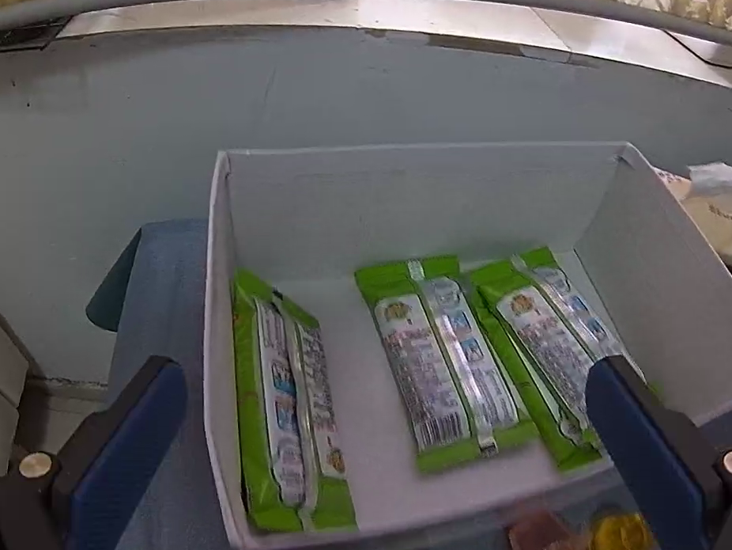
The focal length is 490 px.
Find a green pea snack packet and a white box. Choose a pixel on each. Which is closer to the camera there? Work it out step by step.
Green pea snack packet: pixel (466, 412), depth ≈ 27.4 cm
White box: pixel (299, 219), depth ≈ 30.5 cm
Comparison: 27.4 < 30.5
Closer: green pea snack packet
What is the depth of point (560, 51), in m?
0.422
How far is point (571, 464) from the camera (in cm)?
26.2
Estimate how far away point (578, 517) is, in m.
0.244
